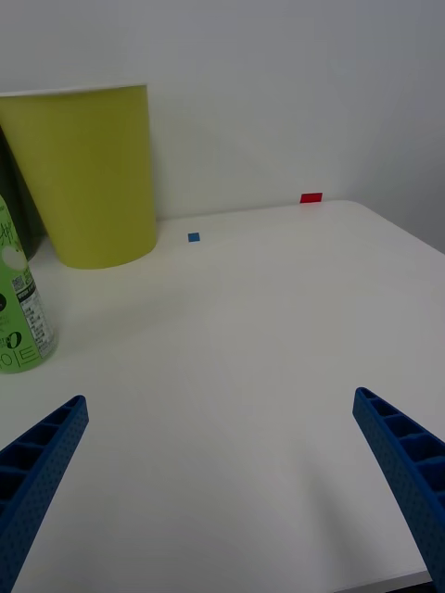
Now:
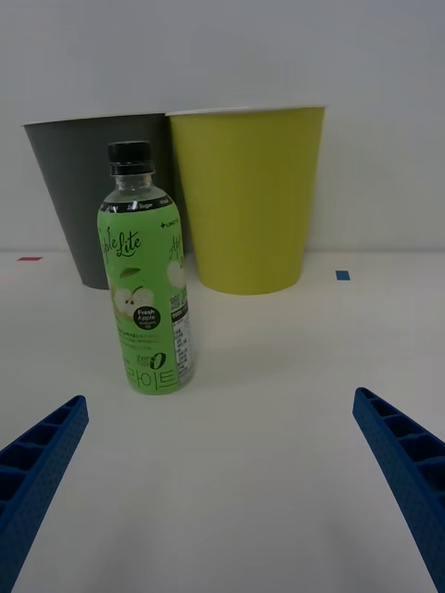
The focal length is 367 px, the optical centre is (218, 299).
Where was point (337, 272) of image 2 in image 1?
[189, 235]
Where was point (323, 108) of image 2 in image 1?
[144, 86]
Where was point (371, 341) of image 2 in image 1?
[213, 290]
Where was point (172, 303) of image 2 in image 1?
[15, 285]
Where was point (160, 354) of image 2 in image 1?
[15, 333]
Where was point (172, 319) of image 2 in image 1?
[19, 299]
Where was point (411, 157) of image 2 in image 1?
[237, 125]
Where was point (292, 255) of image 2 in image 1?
[141, 225]
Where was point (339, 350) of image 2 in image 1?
[186, 302]
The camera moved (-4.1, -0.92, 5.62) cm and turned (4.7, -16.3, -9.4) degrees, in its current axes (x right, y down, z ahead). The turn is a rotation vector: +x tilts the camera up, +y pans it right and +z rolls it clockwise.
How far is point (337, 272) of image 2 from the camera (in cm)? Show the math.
Same point in image 1: (189, 235)
Lens distortion: small
Without the rotation = (189, 235) rotated by (-4.7, 16.3, 9.4) degrees = (302, 269)
Shift in x = 302 - 337 = -35 px
Pixels from centre = 302 - 218 = 84 px
Depth = (focal length × move right - pixels from centre × move ahead) / shift = (367 × (-4.1) - 84 × 5.62) / (-35) = (-1504.7 - 472.08) / (-35) = -1976.78 / (-35) = 56.5 cm
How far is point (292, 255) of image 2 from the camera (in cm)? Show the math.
Same point in image 1: (141, 225)
Lens distortion: small
Without the rotation = (141, 225) rotated by (-4.7, 16.3, 9.4) degrees = (257, 254)
Shift in x = 257 - 292 = -35 px
Pixels from centre = 257 - 218 = 39 px
Depth = (focal length × move right - pixels from centre × move ahead) / shift = (367 × (-4.1) - 39 × 5.62) / (-35) = (-1504.7 - 219.18) / (-35) = -1723.88 / (-35) = 49.3 cm
